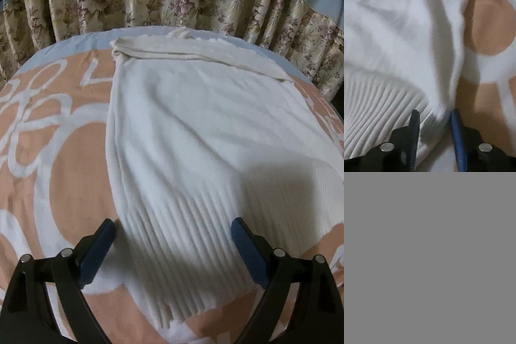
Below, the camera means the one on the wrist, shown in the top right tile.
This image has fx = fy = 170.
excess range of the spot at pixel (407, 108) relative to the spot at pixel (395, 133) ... 5.2 centimetres
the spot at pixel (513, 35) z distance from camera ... 17.0 centimetres
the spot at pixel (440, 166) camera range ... 12.6 centimetres
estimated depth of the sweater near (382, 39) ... 20.4 centimetres
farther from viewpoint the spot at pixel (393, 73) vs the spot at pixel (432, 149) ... the spot at pixel (393, 73)
